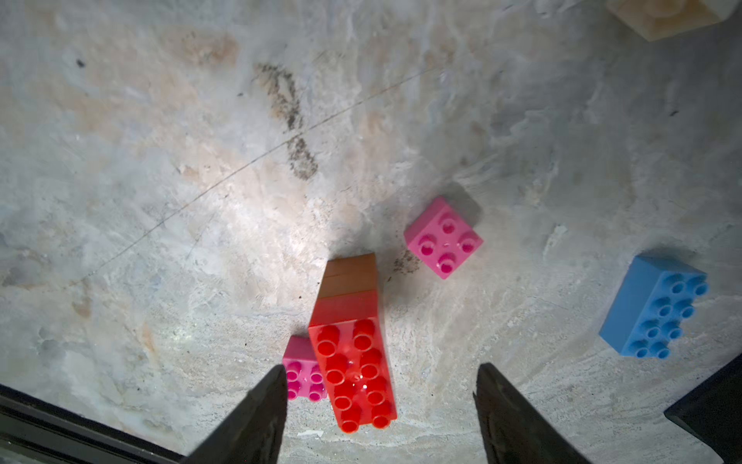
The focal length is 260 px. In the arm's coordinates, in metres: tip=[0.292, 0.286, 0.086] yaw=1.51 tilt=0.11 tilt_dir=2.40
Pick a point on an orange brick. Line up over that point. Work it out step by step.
Orange brick: pixel (348, 275)
Spot straight below the gripper: (376, 332)
Error right in the image ≈ -0.013 m
Error up in the image ≈ 0.004 m
Image right, in the arm's axes = (cos(yaw), sin(yaw)) = (cos(1.51), sin(1.51)) = (0.061, 0.998)
Image up, in the arm's axes = (-sin(yaw), cos(yaw)) = (-0.998, 0.061)
Move = error right · image right + error up · image up = -0.013 · (0.061, 0.998) + 0.004 · (-0.998, 0.061) = (-0.005, -0.013) m
Goal = tip + move = (0.292, 0.286) + (-0.005, -0.013) = (0.287, 0.273) m
Distance to move = √((-0.005)² + (-0.013)²) = 0.014 m
Lined up already (within 0.02 m)? 0.014 < 0.02, so yes
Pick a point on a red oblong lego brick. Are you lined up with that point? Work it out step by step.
Red oblong lego brick: pixel (353, 362)
Spot straight below the gripper: (376, 332)
Error right in the image ≈ -0.011 m
Error up in the image ≈ -0.018 m
Image right, in the arm's axes = (cos(yaw), sin(yaw)) = (cos(1.51), sin(1.51)) = (0.061, 0.998)
Image up, in the arm's axes = (-sin(yaw), cos(yaw)) = (-0.998, 0.061)
Move = error right · image right + error up · image up = -0.011 · (0.061, 0.998) + (-0.018) · (-0.998, 0.061) = (0.017, -0.012) m
Goal = tip + move = (0.292, 0.286) + (0.017, -0.012) = (0.309, 0.274) m
Distance to move = √(0.017² + (-0.012)²) = 0.021 m
Lined up (within 0.02 m)? 0.021 ≥ 0.02, so no
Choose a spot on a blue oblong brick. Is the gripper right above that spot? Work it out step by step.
Blue oblong brick: pixel (655, 307)
Spot straight below the gripper: (376, 332)
Error right in the image ≈ 0.179 m
Error up in the image ≈ -0.021 m (measured parallel to the ground, though from here the point appears above the landing spot)
Image right, in the arm's axes = (cos(yaw), sin(yaw)) = (cos(1.51), sin(1.51)) = (0.061, 0.998)
Image up, in the arm's axes = (-sin(yaw), cos(yaw)) = (-0.998, 0.061)
Move = error right · image right + error up · image up = 0.179 · (0.061, 0.998) + (-0.021) · (-0.998, 0.061) = (0.032, 0.177) m
Goal = tip + move = (0.292, 0.286) + (0.032, 0.177) = (0.324, 0.463) m
Distance to move = √(0.032² + 0.177²) = 0.180 m
Lined up (within 0.02 m)? 0.180 ≥ 0.02, so no
